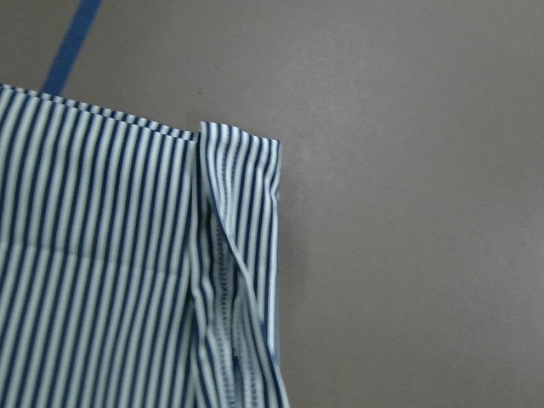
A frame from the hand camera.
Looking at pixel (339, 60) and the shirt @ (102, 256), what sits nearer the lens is the shirt @ (102, 256).
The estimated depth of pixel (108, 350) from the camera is 0.190 m.
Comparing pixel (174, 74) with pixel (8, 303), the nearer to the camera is pixel (8, 303).
